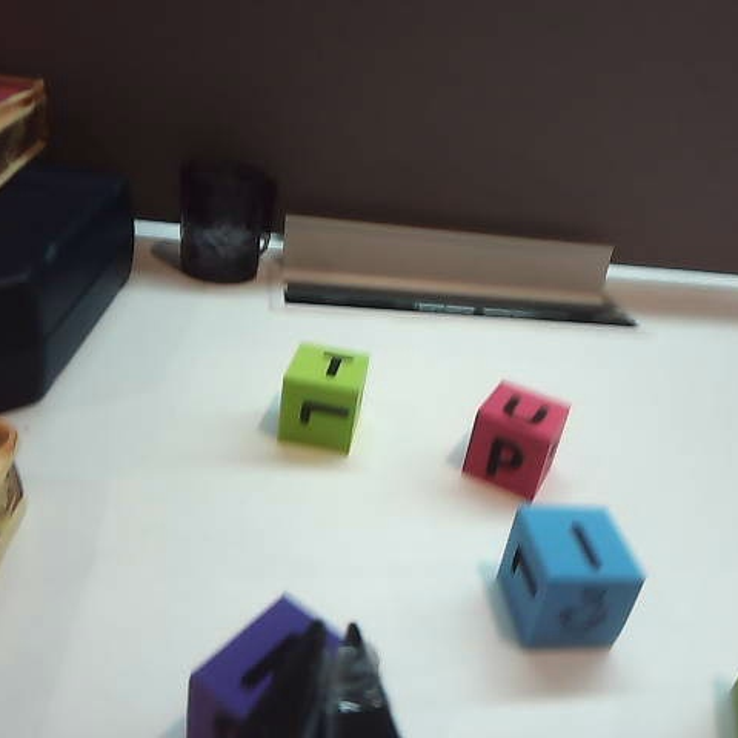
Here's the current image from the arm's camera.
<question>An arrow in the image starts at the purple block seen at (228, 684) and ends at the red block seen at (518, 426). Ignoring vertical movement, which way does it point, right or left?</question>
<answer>Right</answer>
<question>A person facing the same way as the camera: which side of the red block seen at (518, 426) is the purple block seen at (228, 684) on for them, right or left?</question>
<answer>Left</answer>
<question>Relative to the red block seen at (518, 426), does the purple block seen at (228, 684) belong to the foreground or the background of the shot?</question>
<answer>The foreground</answer>
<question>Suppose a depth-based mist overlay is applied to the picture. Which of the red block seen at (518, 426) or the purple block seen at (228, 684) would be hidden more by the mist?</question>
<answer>The red block</answer>
